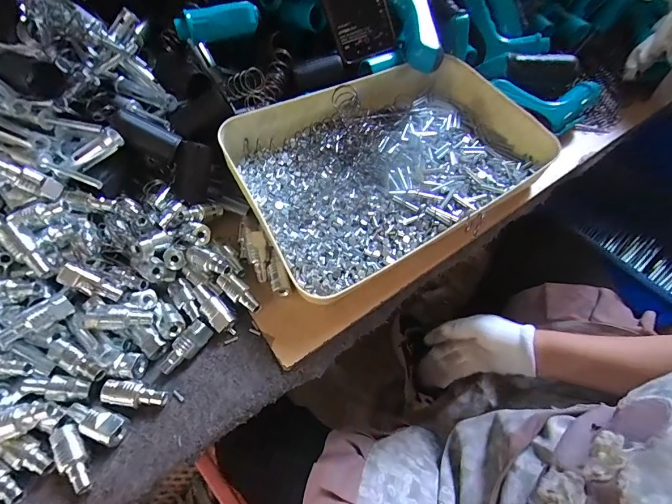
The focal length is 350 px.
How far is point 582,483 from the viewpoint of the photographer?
0.229 metres

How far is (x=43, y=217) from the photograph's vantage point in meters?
0.320

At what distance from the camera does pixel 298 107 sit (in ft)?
1.277

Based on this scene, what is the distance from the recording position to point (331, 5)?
399 mm

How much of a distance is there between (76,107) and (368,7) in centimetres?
33.1

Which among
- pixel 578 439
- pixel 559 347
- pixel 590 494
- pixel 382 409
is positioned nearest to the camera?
pixel 590 494

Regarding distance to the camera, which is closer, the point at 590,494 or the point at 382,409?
the point at 590,494

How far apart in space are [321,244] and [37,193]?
0.268m

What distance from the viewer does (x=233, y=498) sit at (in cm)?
45.1

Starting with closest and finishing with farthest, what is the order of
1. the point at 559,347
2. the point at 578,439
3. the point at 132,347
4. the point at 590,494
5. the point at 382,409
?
the point at 590,494
the point at 578,439
the point at 132,347
the point at 559,347
the point at 382,409

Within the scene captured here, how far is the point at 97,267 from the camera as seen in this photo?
33.4 centimetres

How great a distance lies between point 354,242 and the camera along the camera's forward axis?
0.331 meters

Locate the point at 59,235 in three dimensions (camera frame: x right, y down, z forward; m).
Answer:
(-0.255, -0.015, 0.323)

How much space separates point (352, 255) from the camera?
32.0 centimetres

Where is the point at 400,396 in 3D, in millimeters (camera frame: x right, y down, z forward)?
(155, 349, 846)

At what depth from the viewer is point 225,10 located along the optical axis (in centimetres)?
36.1

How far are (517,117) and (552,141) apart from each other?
0.054m

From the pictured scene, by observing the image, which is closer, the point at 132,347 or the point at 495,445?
the point at 132,347

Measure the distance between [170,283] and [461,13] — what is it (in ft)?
1.505

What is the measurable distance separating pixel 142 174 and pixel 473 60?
450 mm

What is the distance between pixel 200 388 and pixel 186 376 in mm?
19

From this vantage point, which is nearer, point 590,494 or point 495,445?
point 590,494

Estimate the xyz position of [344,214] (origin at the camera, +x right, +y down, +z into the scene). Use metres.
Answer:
(0.008, -0.037, 0.348)
